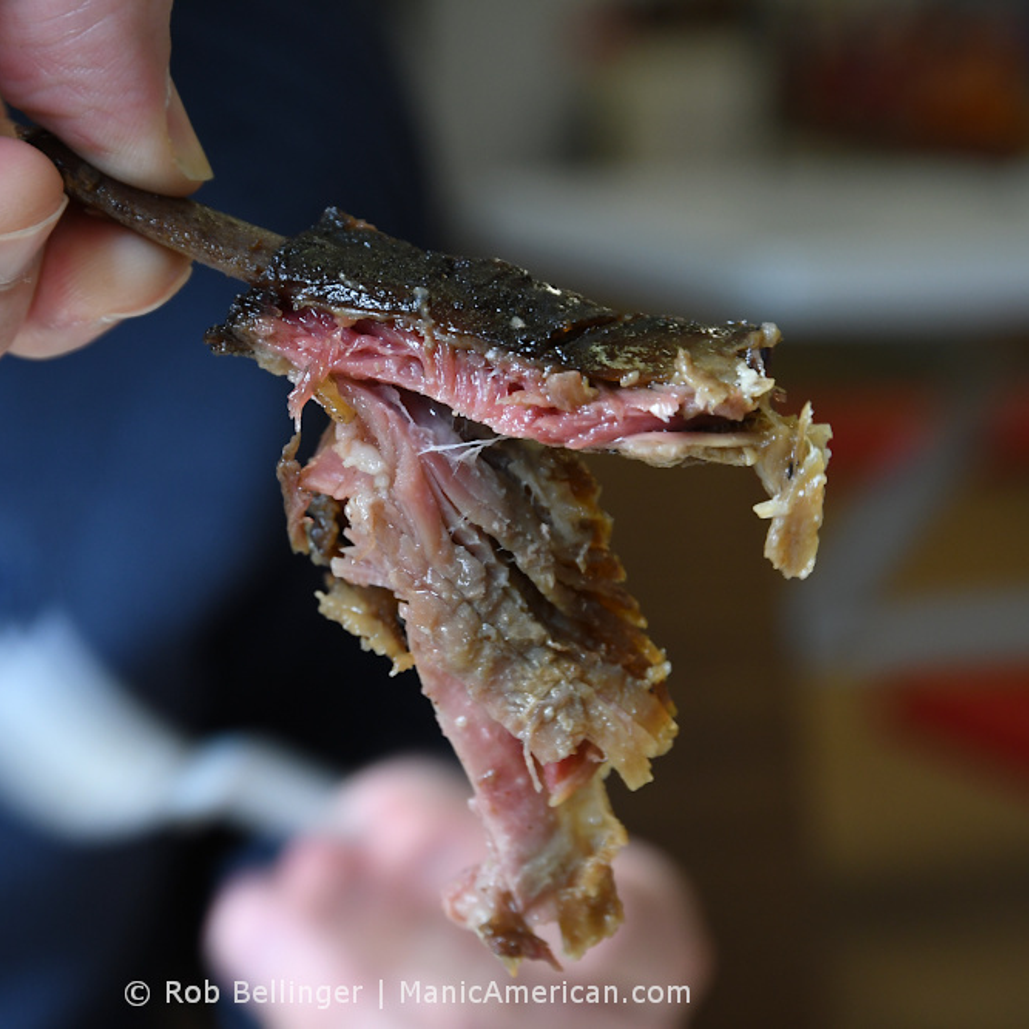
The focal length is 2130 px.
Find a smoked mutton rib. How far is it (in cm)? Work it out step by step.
Position in the image: (494, 512)
Edges: (334, 210), (617, 920)
Size in the image = √((617 − 334)² + (920 − 210)²) = 764 px
Real size ≈ 8.2 cm
Distance from the camera = focal length × real size ÷ size in the image = 2130 × 8.2 ÷ 764 = 22.9 cm
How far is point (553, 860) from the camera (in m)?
0.236
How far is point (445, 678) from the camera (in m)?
0.232
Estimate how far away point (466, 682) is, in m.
0.230
